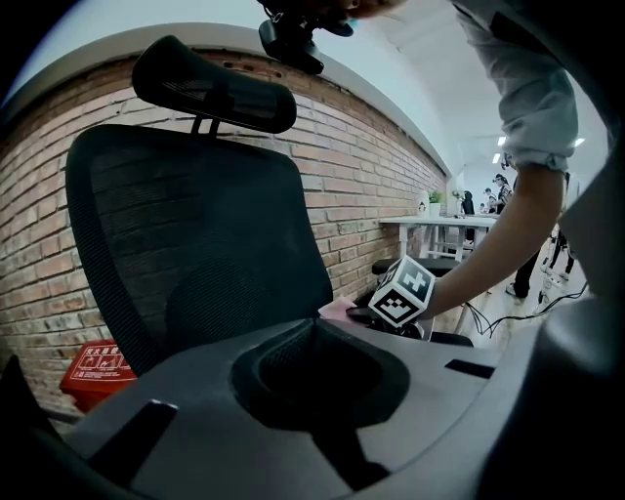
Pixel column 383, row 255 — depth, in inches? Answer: Estimated at 34.8 inches.
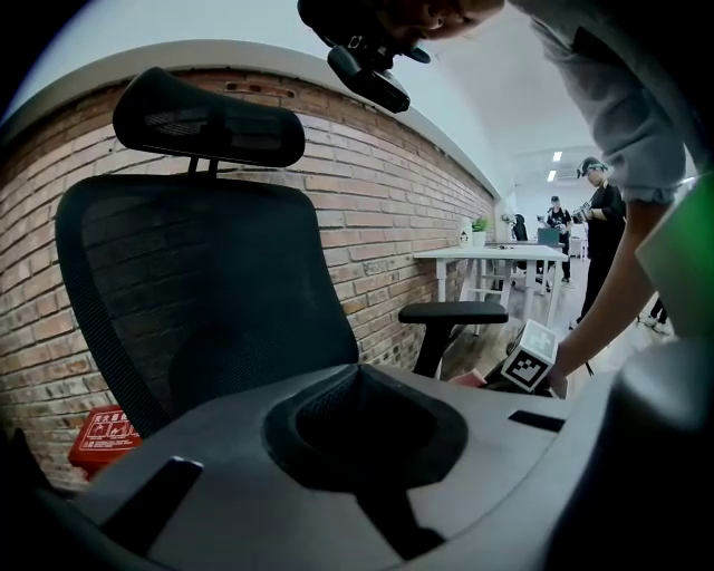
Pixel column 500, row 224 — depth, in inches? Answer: Estimated at 92.2 inches.
